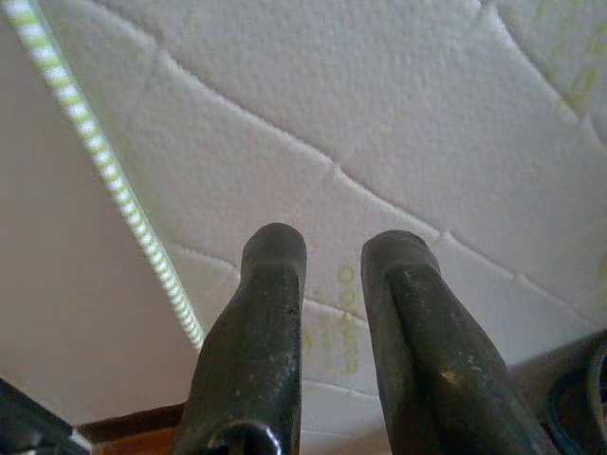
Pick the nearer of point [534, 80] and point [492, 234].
Looks like point [534, 80].

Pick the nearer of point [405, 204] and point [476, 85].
Looks like point [476, 85].

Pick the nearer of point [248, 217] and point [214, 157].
Looks like point [214, 157].

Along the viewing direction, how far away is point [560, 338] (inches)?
Around 18.2 inches.

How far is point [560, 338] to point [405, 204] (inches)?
That's roughly 13.6 inches.

